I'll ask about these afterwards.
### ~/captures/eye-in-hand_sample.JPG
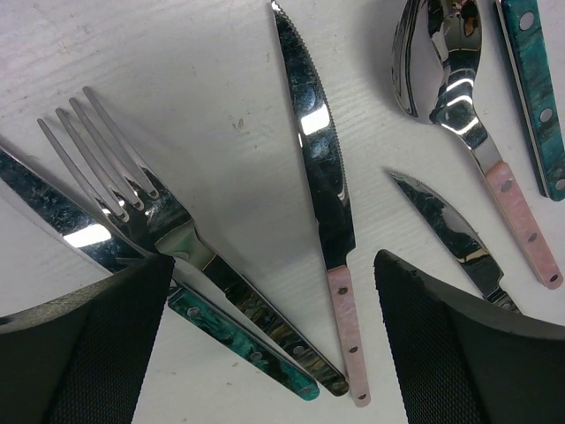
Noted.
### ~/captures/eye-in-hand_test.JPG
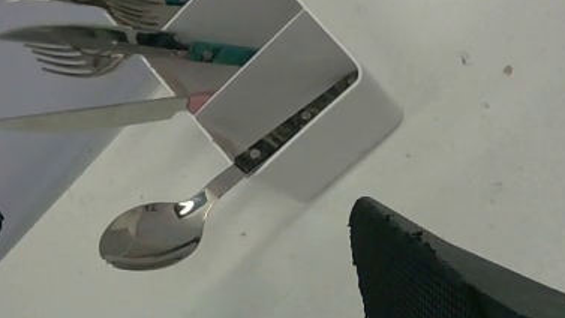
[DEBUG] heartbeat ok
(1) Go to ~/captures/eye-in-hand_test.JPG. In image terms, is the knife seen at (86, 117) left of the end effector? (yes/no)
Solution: Yes.
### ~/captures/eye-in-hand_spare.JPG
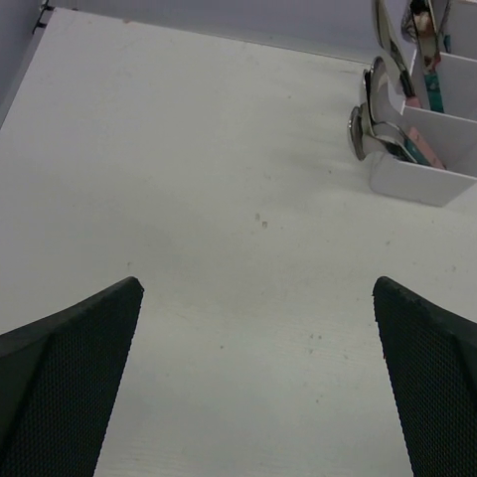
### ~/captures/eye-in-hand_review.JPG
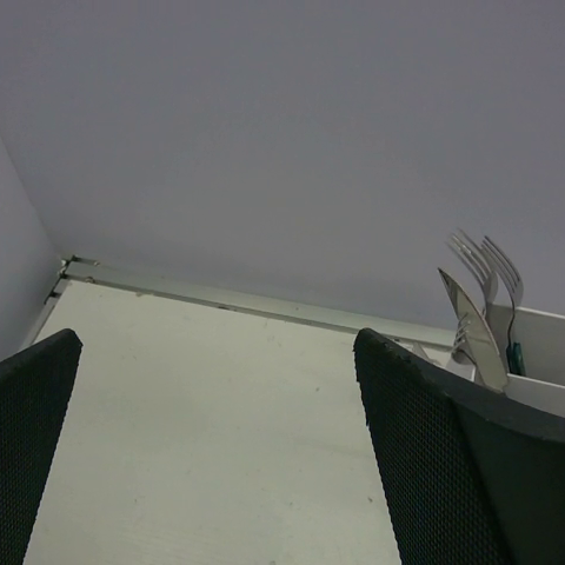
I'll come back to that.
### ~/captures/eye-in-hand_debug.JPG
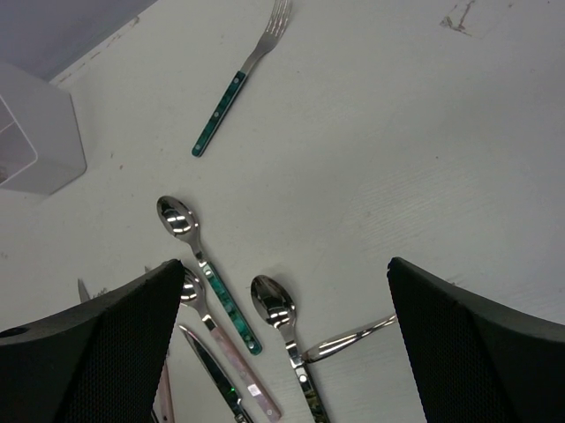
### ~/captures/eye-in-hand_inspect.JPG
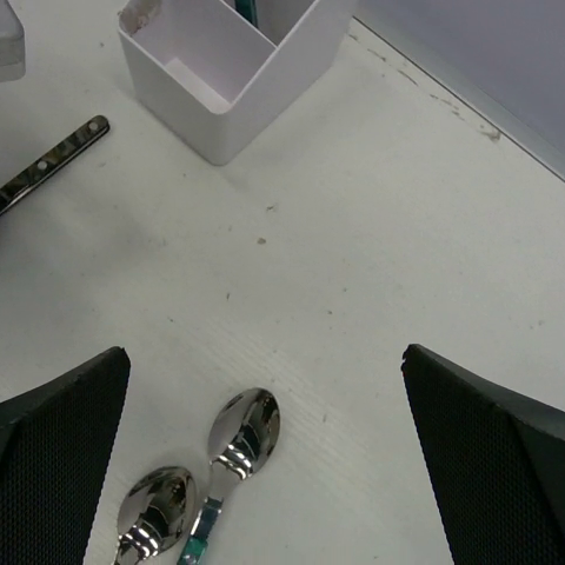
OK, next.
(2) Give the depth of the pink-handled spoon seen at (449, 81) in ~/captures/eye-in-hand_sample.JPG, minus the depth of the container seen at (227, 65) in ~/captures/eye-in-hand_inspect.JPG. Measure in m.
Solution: -0.188 metres.
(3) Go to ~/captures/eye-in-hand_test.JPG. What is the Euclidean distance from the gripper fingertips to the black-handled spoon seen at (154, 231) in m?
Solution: 0.156 metres.
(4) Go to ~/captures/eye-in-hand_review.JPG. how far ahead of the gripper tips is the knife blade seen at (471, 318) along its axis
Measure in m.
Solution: 0.116 metres.
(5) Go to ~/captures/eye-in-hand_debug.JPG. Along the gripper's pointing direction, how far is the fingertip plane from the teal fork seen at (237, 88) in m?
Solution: 0.298 metres.
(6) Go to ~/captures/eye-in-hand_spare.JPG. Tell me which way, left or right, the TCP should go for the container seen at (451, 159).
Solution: Right.
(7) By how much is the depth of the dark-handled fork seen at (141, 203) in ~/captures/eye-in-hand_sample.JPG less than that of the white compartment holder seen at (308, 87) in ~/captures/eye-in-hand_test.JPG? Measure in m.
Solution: 0.243 metres.
